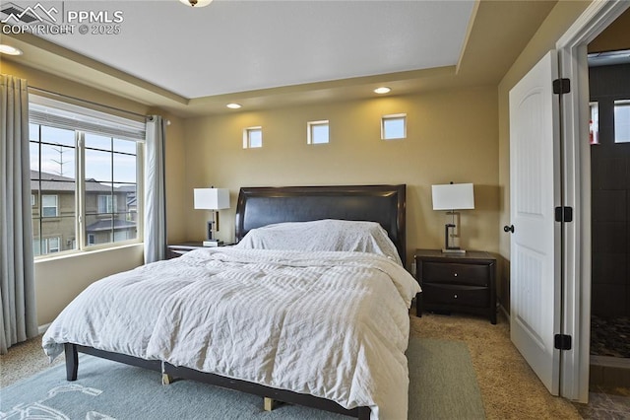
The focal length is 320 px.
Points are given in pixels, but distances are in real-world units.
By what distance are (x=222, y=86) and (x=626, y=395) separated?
14.0ft

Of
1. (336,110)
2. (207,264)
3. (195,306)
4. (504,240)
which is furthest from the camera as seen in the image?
(336,110)

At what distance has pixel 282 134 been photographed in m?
4.18

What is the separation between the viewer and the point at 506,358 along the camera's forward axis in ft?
7.82

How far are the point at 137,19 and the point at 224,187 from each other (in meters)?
2.45

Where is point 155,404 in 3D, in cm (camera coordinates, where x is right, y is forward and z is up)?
(-94, 186, -115)

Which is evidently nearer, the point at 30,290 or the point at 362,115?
the point at 30,290

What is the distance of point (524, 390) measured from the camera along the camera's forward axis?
77.9 inches

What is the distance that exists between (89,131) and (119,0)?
1888 millimetres

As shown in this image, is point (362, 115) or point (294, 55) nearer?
point (294, 55)

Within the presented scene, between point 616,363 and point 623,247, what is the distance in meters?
1.47

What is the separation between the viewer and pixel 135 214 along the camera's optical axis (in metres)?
4.09

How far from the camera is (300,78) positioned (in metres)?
3.42

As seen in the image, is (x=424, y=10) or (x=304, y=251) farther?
(x=304, y=251)

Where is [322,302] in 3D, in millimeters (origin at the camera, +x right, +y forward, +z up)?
(40, 1694, -495)

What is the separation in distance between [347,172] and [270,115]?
4.36 feet

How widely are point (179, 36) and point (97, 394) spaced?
2611mm

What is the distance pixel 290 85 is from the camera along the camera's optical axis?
361 cm

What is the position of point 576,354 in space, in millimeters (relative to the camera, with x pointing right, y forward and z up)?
(1532, 1848, -845)

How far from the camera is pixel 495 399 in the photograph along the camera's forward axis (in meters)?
1.90

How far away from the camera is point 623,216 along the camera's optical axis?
9.69 ft

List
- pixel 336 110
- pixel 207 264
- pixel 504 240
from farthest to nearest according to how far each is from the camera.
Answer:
pixel 336 110, pixel 504 240, pixel 207 264

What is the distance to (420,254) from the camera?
3312 millimetres
